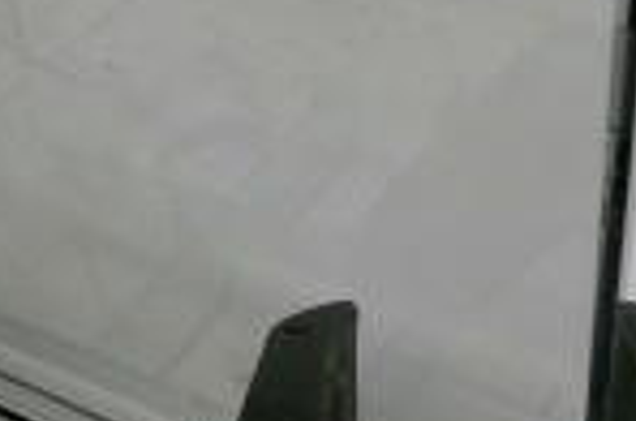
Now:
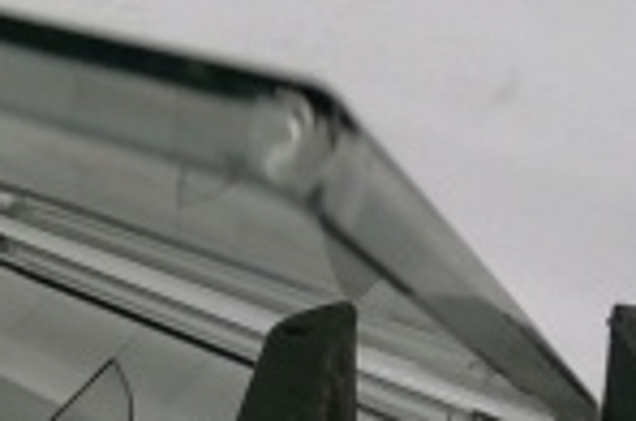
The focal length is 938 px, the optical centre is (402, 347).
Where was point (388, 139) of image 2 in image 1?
[322, 163]
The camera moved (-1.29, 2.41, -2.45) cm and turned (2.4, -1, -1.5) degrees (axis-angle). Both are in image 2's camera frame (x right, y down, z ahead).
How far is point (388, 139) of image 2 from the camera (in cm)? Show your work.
Match in image 1: (322, 163)
Lens distortion: small
Without the rotation = (322, 163) rotated by (-2.4, 1, 1.5) degrees = (343, 202)
Shift in y = 202 - 139 = 63 px
Pixels from centre = 202 - 347 = -145 px
Depth = (focal length × move down - pixels from centre × move ahead) / shift = (938 × 2.41 - (-145) × (-2.45)) / 63 = (2260.58 - 355.25) / 63 = 1905.33 / 63 = 30.2 cm
